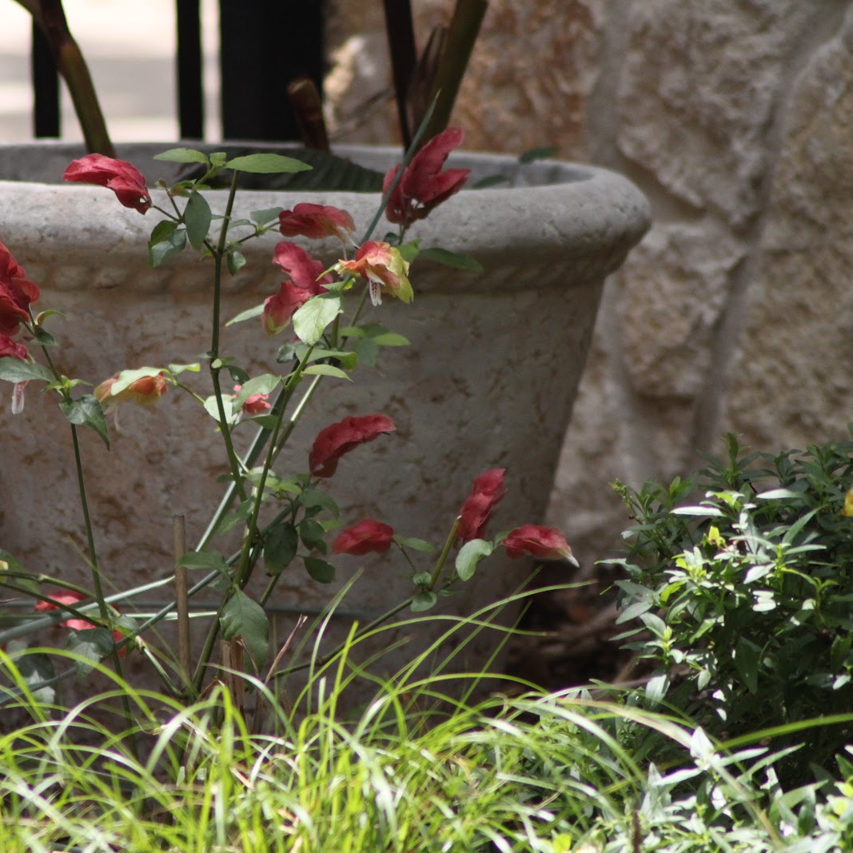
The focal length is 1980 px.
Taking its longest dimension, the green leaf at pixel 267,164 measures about 4.1 cm.
